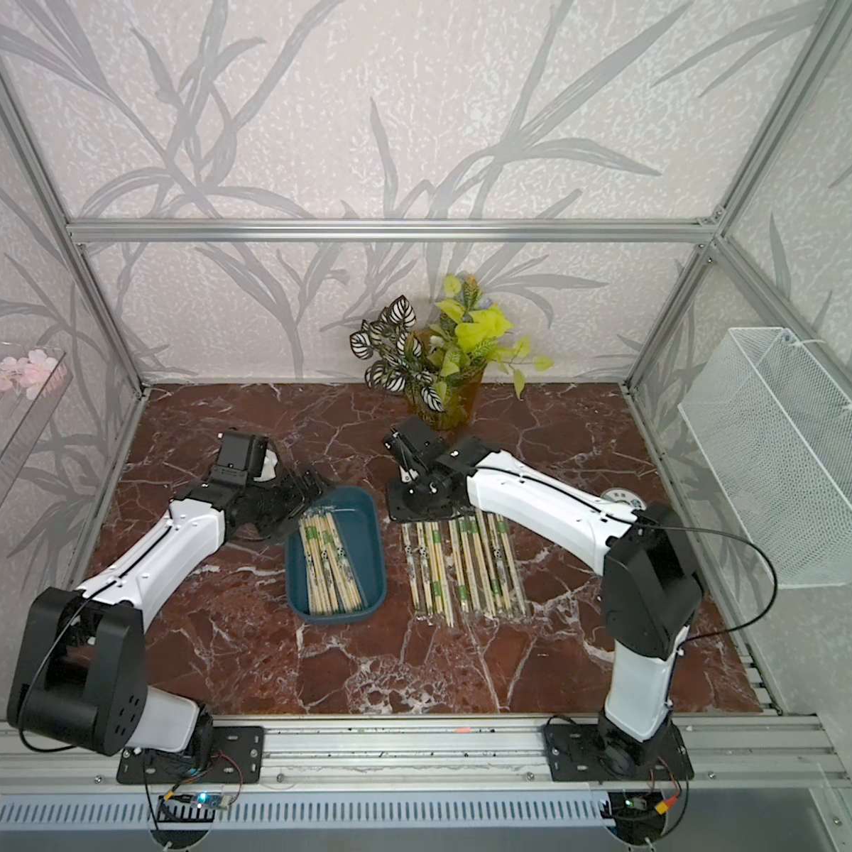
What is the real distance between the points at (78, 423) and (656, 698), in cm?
105.1
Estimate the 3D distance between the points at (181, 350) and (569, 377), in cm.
92.6
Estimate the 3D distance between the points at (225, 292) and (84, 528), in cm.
55.5
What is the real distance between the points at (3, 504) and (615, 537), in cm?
70.6
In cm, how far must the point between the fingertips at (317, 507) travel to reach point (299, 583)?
15.0
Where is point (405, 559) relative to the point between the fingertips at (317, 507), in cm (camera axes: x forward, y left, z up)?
7.0, -15.3, -10.4
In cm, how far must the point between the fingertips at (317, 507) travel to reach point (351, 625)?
20.6
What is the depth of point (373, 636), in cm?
86.4
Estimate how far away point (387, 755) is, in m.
0.762
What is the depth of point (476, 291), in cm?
102.3
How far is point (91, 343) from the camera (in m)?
1.091
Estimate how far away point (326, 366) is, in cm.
124.5
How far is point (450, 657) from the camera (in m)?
0.842
